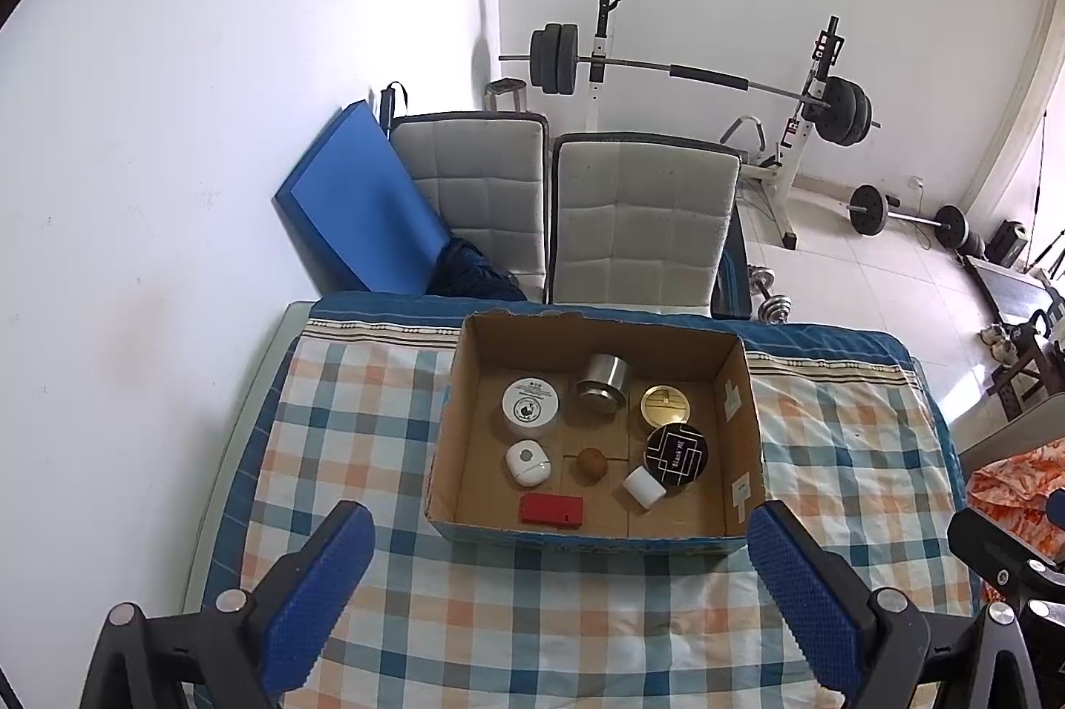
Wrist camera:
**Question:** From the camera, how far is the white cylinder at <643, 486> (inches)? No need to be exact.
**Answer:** 20

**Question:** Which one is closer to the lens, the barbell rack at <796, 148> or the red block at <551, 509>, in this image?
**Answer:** red block

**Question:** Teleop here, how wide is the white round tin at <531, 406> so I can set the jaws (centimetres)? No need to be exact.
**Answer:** 7

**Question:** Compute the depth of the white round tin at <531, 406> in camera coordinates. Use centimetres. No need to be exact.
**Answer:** 54

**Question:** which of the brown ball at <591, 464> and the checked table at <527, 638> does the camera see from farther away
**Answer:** brown ball

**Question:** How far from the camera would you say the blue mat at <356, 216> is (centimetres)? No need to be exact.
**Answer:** 78

